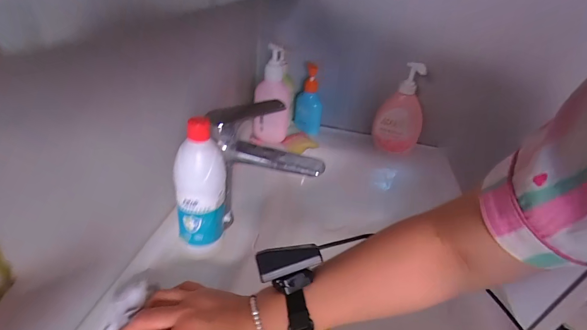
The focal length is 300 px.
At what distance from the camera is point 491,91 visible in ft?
2.371

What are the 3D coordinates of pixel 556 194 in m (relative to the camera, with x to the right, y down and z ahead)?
(0.194, 0.022, 0.224)

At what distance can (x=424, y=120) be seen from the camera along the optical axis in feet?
2.312

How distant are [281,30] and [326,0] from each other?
0.643 ft

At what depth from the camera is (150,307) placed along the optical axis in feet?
1.071

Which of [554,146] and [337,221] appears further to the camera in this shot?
[337,221]

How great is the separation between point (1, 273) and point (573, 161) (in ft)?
1.387

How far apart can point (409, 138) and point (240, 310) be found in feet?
1.874

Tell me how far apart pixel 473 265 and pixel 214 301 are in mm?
273

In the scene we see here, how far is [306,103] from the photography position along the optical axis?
2.471 ft

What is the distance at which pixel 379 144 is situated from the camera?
74.9cm

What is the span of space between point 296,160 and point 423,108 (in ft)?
1.427

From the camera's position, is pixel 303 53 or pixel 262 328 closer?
pixel 262 328

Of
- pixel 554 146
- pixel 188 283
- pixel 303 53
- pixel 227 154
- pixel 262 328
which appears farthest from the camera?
pixel 303 53

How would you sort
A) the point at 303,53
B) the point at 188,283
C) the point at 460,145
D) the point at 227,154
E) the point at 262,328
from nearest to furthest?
the point at 262,328
the point at 188,283
the point at 227,154
the point at 460,145
the point at 303,53

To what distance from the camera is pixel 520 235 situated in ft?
0.823

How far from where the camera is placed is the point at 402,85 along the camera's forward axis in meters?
0.678

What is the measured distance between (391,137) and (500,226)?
497 mm

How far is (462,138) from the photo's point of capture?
2.367 ft

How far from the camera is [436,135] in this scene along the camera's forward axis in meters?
0.723

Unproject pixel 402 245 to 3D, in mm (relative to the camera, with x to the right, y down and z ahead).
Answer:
(118, 87, 329)

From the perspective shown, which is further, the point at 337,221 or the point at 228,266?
the point at 337,221

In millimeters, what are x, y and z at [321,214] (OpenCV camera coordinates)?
(69, 122, 744)
